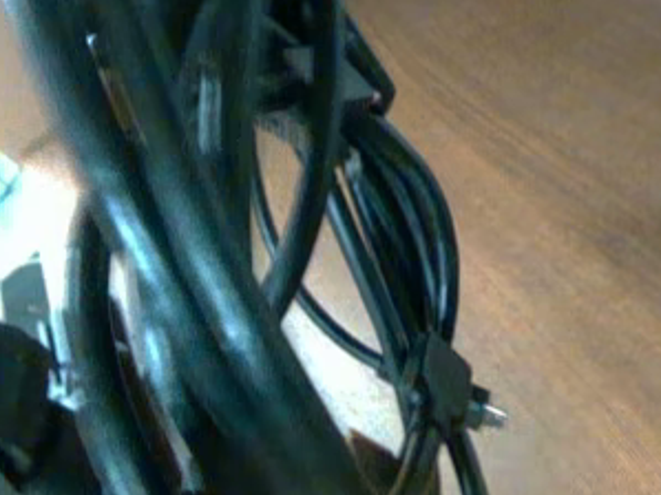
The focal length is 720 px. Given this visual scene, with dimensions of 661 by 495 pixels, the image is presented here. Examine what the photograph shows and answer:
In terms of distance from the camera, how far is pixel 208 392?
0.080 meters

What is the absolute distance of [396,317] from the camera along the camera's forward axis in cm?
15.8

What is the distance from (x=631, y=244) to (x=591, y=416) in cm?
11.2

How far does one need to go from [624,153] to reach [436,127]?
0.525 ft

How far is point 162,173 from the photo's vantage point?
0.258 ft

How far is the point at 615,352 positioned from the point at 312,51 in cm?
30.8

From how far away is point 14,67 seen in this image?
2.868 ft

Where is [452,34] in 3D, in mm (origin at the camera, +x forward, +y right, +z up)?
(628, 108, 188)

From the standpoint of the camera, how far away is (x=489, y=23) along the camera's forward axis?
1.999ft

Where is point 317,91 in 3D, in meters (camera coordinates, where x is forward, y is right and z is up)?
(0.136, -0.002, 0.029)

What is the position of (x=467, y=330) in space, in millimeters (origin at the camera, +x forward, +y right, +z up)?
(443, 87, -52)

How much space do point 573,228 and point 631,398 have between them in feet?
0.405

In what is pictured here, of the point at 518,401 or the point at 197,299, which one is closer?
the point at 197,299

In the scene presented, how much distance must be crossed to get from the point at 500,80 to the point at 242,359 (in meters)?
0.525

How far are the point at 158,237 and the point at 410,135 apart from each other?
1.684ft

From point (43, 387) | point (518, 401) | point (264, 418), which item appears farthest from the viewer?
point (43, 387)

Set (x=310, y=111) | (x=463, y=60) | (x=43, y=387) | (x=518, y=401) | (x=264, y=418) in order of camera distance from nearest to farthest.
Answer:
(x=264, y=418), (x=310, y=111), (x=518, y=401), (x=43, y=387), (x=463, y=60)

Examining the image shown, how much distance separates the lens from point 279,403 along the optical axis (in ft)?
0.254

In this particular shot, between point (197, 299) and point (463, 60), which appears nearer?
point (197, 299)

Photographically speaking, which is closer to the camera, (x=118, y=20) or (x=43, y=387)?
(x=118, y=20)

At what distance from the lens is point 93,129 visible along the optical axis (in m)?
0.079

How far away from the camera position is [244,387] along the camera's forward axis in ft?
0.256

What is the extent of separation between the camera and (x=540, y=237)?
0.455 m
